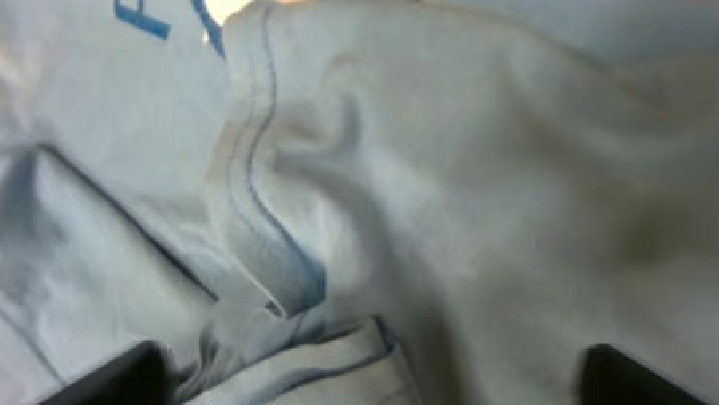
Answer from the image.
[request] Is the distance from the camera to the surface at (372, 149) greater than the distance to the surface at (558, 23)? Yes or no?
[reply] Yes
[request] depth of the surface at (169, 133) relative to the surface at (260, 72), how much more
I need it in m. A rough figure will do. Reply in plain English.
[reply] Looks like 0.04 meters.
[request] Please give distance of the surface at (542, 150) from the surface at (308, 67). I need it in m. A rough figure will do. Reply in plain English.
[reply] I'd say 0.07 meters.
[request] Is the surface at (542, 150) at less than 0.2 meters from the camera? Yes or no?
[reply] Yes
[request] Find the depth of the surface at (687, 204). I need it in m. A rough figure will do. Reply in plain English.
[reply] It's roughly 0.12 meters from the lens.
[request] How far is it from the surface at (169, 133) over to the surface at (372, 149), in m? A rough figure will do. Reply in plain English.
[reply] 0.09 meters
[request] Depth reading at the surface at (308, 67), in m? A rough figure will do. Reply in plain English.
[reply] Roughly 0.16 meters.
